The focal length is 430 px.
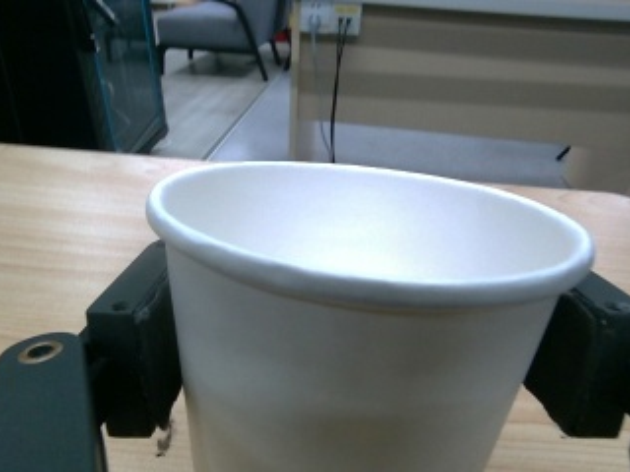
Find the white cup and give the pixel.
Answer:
(367,325)

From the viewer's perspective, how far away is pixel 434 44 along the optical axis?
1228 millimetres

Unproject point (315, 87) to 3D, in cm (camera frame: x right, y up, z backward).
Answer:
(0.3, 45.9, -131.9)

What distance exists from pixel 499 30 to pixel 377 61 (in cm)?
34.3

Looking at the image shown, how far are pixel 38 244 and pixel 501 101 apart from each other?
4.430 feet

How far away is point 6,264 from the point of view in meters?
0.21

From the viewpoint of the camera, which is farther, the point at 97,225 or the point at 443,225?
the point at 97,225

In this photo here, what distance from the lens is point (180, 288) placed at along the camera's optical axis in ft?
0.21

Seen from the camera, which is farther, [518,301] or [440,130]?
[440,130]

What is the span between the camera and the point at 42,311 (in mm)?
181

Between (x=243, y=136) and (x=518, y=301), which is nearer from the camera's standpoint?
(x=518, y=301)

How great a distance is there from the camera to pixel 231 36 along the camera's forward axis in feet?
9.30

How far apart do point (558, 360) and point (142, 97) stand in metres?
1.91

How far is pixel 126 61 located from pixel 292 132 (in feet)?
2.20

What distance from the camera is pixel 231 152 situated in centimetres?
197.5

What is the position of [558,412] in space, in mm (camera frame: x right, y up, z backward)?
(43, -31, -76)

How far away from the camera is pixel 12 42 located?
3.491ft

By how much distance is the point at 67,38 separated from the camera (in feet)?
3.79
